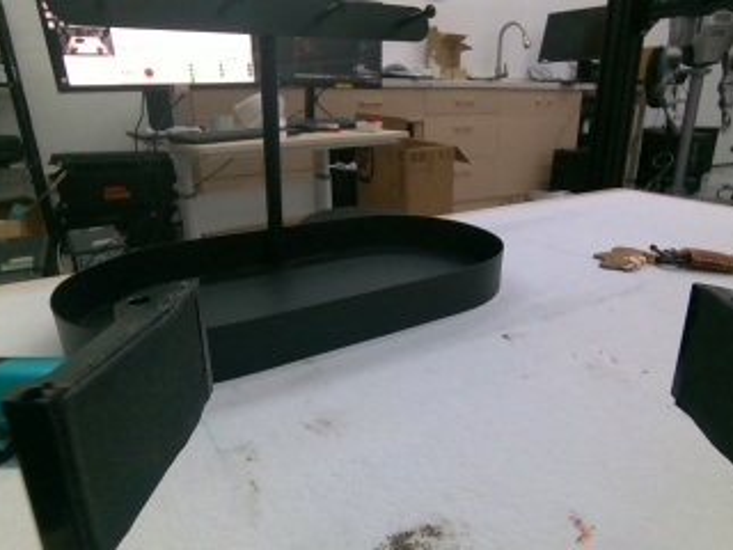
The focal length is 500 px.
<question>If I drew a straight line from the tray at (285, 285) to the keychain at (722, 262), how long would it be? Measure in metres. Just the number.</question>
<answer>0.35</answer>
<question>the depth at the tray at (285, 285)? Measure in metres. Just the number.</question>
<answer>0.37</answer>
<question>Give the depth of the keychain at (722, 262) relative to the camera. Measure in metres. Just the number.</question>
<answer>0.38</answer>
